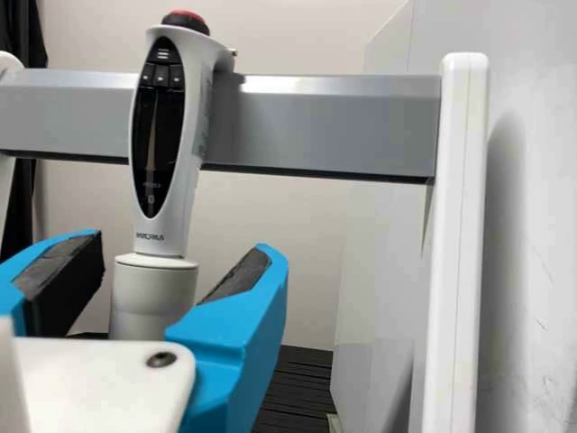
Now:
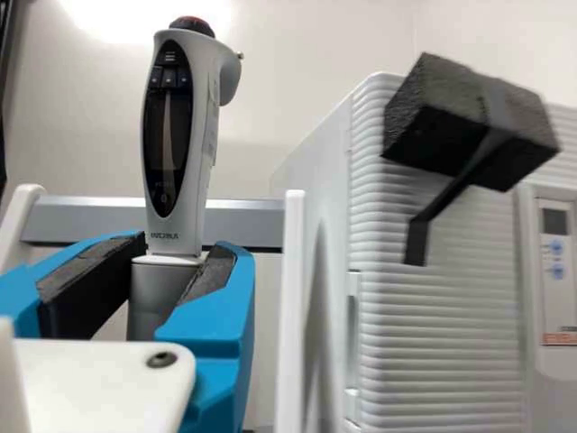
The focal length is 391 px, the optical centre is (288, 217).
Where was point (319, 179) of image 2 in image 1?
[510, 30]
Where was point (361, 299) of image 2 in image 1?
out of view
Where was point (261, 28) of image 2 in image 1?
out of view
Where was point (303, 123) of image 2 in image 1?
out of view
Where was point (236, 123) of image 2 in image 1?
out of view
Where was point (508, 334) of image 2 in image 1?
out of view
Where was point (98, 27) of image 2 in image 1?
out of view
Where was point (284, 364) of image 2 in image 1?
[440, 419]
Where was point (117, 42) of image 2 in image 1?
out of view
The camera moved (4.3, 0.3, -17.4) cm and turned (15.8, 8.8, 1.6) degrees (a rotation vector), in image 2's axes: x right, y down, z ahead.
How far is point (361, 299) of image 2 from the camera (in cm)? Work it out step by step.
Same point in image 1: out of view, so can't triangulate
Depth by eye ≈ 29.5 cm
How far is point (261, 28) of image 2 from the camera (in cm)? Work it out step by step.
Same point in image 1: out of view, so can't triangulate
Depth by eye ≈ 118.7 cm
